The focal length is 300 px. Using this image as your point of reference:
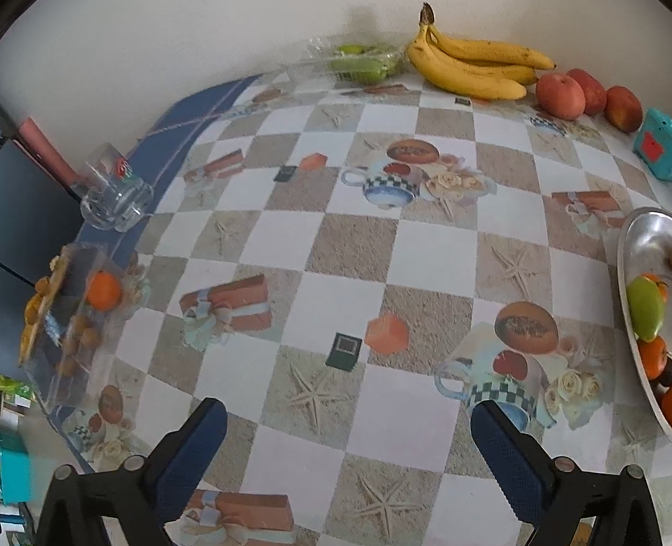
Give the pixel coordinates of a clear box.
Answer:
[70, 321]

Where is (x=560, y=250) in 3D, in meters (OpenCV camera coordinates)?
(0.189, -0.026, 0.197)

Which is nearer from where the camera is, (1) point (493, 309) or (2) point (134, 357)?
(1) point (493, 309)

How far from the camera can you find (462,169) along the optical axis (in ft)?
0.840

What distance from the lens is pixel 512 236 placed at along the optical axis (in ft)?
0.698

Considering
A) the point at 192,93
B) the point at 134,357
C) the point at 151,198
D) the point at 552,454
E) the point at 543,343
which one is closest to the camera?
the point at 552,454

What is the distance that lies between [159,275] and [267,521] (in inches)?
10.21

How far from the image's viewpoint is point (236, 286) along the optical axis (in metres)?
0.246

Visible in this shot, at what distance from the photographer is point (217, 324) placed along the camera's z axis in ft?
0.762

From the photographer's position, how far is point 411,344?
0.190 meters

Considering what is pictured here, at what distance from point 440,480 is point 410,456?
27mm

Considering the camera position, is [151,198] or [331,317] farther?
[151,198]

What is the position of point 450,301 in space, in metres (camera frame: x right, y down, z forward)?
(0.082, 0.019, 0.199)

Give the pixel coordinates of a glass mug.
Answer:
[113,197]

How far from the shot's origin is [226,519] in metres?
0.149

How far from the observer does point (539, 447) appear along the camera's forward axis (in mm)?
62

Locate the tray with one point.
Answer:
[648, 235]

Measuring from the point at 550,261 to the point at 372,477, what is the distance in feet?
0.697

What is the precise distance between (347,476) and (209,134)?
45.8 centimetres

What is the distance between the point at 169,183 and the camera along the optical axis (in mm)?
363
